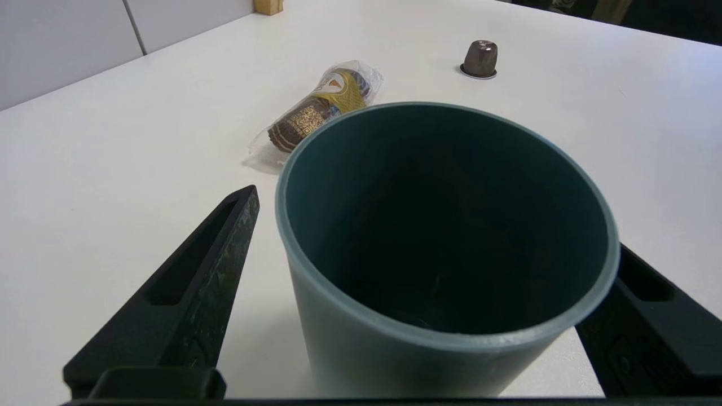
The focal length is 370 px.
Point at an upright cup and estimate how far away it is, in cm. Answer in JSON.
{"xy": [445, 247], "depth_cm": 12.5}
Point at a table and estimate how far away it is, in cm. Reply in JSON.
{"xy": [112, 168], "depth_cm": 23.2}
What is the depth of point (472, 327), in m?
0.128
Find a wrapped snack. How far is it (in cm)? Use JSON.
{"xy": [316, 109], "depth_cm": 23.1}
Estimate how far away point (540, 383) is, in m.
0.149
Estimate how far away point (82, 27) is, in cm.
29.7
